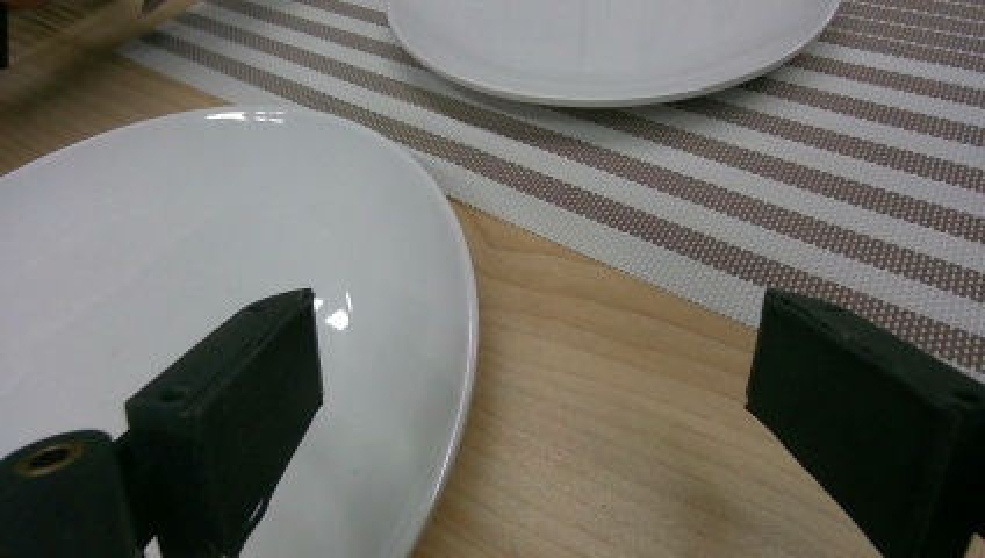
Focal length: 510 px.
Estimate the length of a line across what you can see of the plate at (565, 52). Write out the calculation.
Actual span ~ 14.7 cm
Edge pixels: (410, 53), (797, 53)
Span in the image = 797 - 410 = 387 px
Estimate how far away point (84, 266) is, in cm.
17.3
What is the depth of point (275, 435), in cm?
7.5
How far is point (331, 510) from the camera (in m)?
0.118
